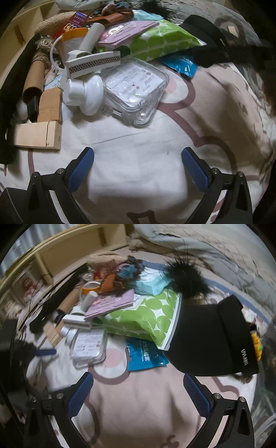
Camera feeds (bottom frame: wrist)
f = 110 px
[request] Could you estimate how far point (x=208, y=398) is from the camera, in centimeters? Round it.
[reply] About 6 centimeters.
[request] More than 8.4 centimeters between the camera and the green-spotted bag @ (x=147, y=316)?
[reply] Yes.
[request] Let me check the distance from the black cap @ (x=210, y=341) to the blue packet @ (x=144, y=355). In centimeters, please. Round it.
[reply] About 11 centimeters.
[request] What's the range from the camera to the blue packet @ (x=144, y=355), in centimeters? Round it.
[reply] About 17 centimeters.
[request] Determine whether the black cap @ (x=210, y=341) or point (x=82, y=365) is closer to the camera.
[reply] The black cap @ (x=210, y=341).
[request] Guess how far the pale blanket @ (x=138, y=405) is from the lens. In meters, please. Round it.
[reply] About 0.14 meters.
